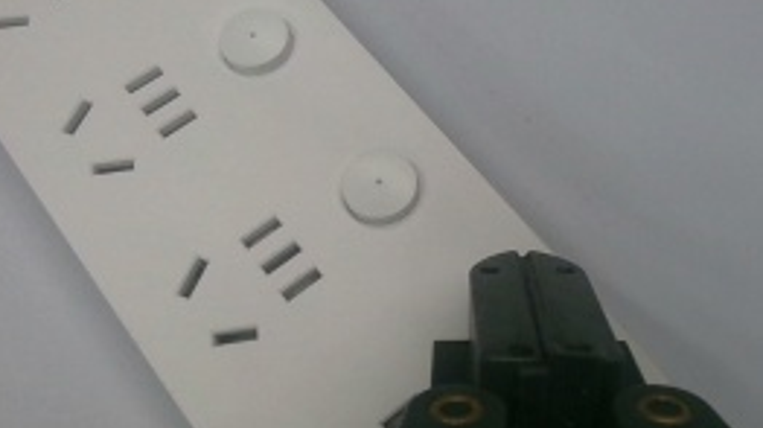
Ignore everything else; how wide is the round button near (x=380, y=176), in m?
0.014 m.
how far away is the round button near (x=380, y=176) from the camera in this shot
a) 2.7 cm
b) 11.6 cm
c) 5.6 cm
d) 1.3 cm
b) 11.6 cm
